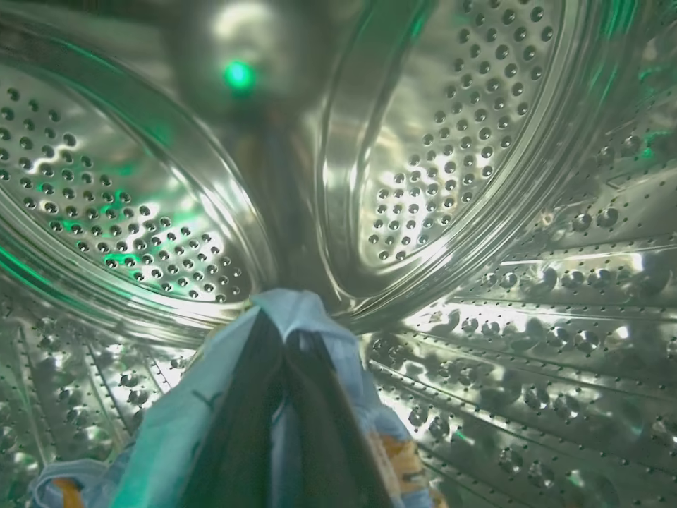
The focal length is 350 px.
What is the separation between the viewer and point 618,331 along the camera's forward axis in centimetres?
22.1

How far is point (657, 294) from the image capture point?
0.211 m

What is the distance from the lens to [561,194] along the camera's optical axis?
267 mm

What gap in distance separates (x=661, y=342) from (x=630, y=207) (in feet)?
0.273

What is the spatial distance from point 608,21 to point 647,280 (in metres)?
0.159

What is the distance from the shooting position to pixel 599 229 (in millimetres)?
246

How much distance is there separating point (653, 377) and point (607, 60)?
19.0 cm

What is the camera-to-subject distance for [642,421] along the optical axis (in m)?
0.192

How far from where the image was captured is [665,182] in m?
0.216

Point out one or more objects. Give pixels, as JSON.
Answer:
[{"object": "light blue clothes", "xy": [180, 430]}]

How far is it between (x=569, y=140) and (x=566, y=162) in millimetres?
16

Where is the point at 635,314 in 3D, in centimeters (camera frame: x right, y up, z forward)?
(17.2, -3.5, 21.8)

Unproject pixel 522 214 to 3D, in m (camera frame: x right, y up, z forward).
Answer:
(0.139, 0.031, 0.282)

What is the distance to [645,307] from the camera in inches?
8.42

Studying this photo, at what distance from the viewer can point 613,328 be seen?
0.734ft
